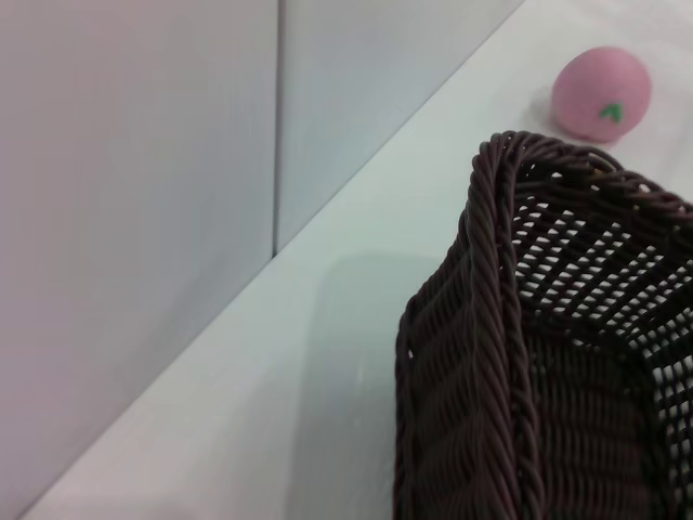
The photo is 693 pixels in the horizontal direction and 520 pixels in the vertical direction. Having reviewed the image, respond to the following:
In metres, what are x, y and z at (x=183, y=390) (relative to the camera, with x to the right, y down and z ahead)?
(-0.081, 0.067, 0.345)

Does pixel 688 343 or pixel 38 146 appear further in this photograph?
pixel 688 343

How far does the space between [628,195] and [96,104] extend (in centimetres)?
22.6

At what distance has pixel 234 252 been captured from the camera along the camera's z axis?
35.2 cm

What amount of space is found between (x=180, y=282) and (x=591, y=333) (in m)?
0.225

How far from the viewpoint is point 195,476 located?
0.319 meters

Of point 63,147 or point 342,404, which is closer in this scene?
point 63,147

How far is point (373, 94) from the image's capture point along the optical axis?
0.407 meters

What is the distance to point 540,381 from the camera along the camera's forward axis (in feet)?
1.158

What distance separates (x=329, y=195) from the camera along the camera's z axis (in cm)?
42.8

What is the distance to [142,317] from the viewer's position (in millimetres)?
306

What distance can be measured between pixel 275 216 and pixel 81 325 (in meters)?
0.134

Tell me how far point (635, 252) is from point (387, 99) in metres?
0.186

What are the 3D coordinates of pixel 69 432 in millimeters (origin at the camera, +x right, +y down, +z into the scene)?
(-122, 77, 302)

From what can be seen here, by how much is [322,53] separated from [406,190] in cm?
14.0

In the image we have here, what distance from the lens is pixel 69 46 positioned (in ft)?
0.650

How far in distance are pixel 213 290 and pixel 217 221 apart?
0.049m

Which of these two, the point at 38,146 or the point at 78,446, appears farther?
the point at 78,446

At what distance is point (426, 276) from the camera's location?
1.321 feet

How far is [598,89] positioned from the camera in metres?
0.457

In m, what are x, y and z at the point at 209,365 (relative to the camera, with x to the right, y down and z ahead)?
(-0.070, 0.055, 0.355)
